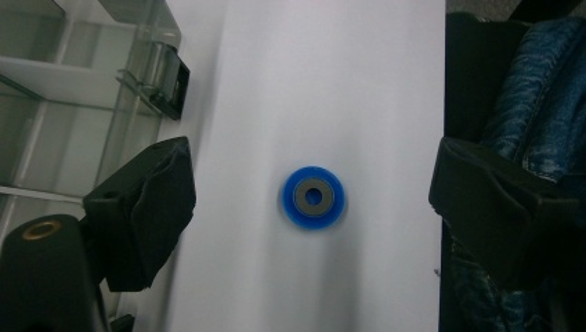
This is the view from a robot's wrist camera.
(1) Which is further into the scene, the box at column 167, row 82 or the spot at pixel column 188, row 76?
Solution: The spot at pixel column 188, row 76
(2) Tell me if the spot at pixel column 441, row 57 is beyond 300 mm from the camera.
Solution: No
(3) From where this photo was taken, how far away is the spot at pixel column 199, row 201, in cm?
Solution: About 14.3 cm
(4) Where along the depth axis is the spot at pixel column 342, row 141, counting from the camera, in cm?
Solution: About 15.1 cm
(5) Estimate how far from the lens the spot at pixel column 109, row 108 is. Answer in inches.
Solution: About 5.9 in
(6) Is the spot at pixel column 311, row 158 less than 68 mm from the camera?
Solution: No
